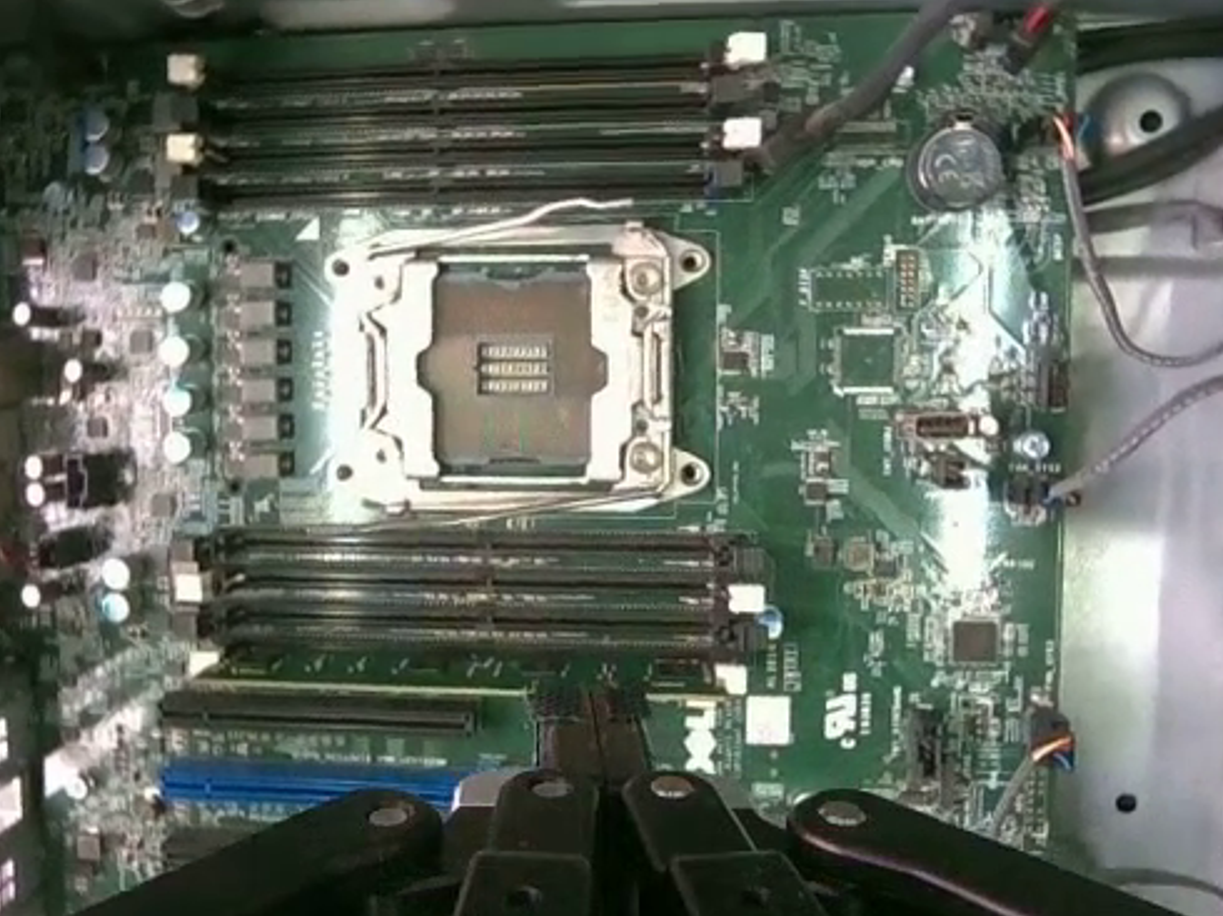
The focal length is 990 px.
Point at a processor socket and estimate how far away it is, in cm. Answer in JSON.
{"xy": [502, 355], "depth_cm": 26.4}
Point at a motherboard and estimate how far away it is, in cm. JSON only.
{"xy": [443, 388], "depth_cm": 26.6}
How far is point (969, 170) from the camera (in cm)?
24.6
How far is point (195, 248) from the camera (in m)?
0.274
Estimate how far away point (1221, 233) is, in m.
0.259
